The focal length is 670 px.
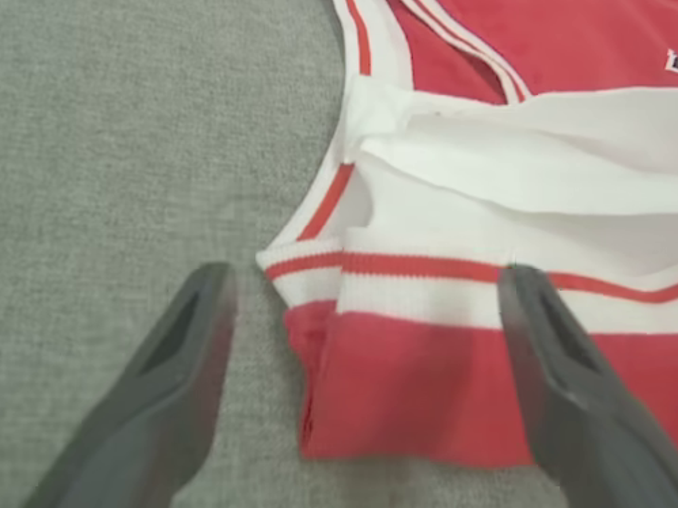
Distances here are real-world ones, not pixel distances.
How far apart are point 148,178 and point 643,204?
0.379 feet

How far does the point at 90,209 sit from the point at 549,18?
19.4 cm

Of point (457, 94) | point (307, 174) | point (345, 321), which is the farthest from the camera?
point (457, 94)

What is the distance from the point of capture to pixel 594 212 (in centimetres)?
15.2

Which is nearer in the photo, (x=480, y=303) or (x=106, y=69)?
(x=480, y=303)

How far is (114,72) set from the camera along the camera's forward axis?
17.4 cm

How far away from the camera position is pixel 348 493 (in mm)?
123

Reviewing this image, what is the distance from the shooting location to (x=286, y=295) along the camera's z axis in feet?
0.46

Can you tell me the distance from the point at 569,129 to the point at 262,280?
0.294ft

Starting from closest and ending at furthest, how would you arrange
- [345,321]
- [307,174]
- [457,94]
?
1. [345,321]
2. [307,174]
3. [457,94]

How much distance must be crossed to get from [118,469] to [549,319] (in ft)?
0.20

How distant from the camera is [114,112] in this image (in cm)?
16.5

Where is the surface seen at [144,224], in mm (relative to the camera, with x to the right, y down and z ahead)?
(-43, -7, 146)

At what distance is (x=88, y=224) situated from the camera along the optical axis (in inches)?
5.58

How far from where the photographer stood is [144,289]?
0.445ft

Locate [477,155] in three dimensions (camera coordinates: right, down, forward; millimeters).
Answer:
(35, -25, 165)

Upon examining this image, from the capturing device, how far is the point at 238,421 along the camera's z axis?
0.12 metres

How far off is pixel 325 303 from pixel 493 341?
3.4 cm

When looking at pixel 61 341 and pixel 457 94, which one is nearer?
pixel 61 341

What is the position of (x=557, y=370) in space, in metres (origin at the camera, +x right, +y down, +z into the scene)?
(0.029, 0.015, 0.086)

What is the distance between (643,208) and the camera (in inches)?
6.01

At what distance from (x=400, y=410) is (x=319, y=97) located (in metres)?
0.10

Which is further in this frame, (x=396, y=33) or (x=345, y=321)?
(x=396, y=33)
